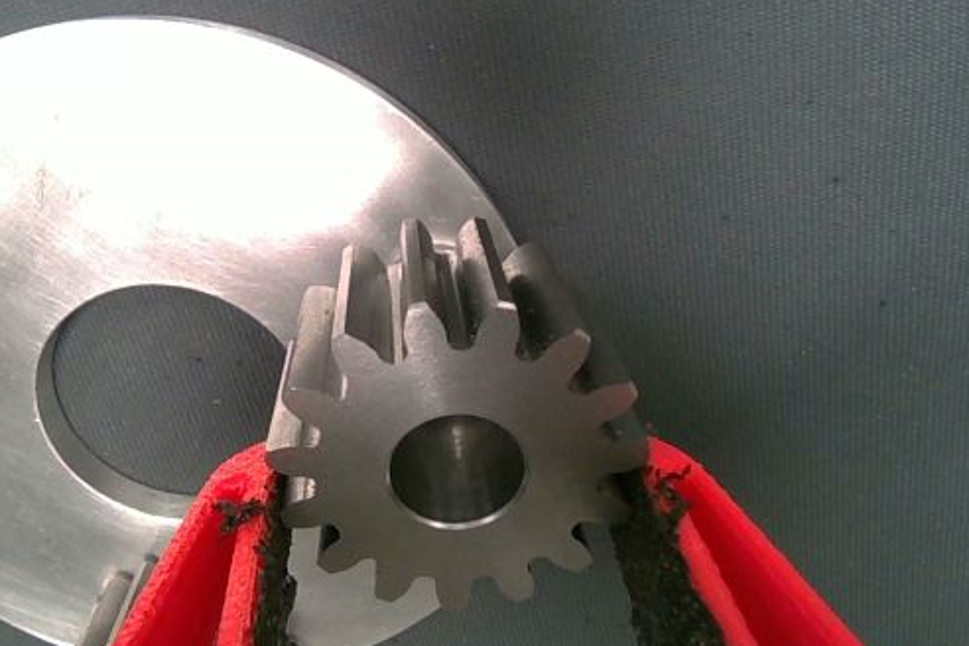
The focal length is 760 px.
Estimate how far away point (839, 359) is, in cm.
13.9
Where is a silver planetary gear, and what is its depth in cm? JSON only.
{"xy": [452, 436], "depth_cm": 9.0}
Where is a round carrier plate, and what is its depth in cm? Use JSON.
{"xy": [81, 160], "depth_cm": 11.9}
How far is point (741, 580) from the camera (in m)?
0.07
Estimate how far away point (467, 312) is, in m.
0.08
